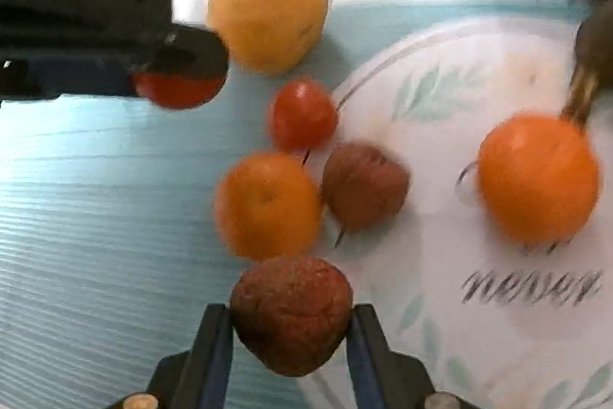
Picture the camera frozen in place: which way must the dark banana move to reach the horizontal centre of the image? left
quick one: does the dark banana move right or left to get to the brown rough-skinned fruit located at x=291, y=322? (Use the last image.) left
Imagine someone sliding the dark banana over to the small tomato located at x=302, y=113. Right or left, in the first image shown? left
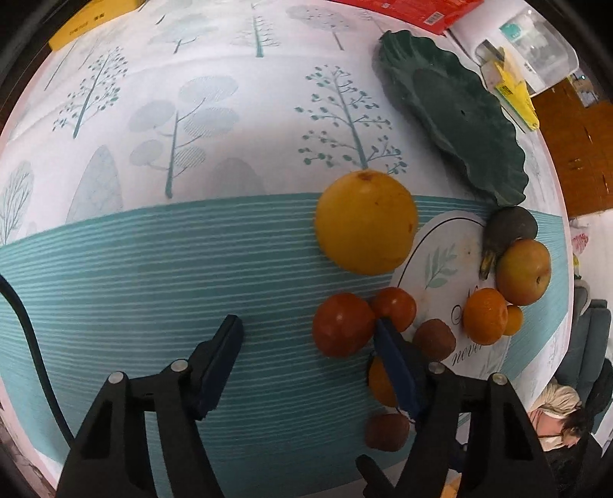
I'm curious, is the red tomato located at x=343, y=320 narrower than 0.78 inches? nope
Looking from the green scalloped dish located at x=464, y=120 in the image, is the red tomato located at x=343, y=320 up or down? down
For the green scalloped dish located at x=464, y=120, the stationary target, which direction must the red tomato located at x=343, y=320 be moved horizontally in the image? right
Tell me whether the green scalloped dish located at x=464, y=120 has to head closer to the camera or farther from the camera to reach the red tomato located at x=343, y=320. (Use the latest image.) closer
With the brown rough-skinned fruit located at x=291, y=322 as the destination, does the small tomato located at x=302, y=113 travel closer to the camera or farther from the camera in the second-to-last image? closer
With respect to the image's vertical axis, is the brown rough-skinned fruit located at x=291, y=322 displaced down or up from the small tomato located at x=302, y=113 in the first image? down
